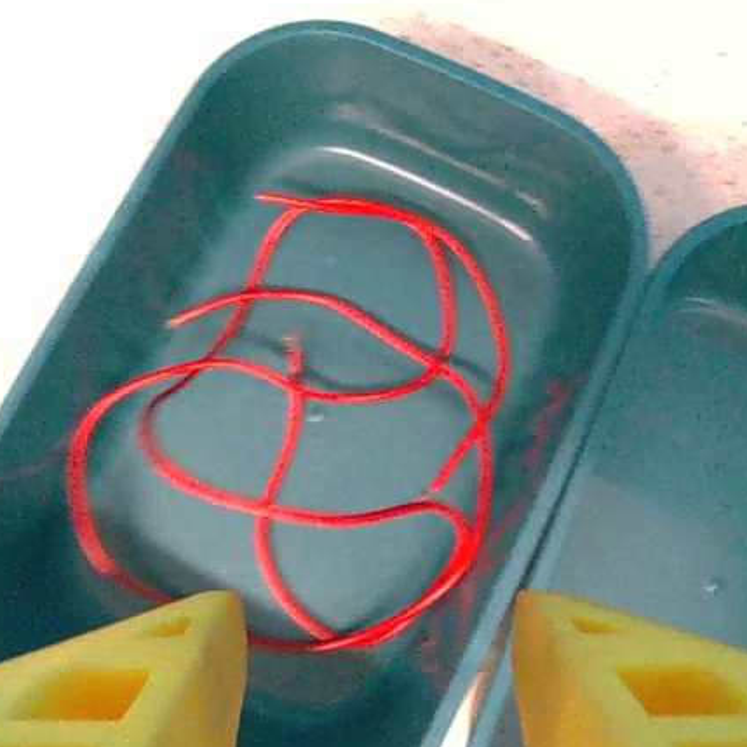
How far would my fingertips travel in a straight line to get to the deep teal plastic tray near (317, 108)? Reply in plain English.

8.6 inches.

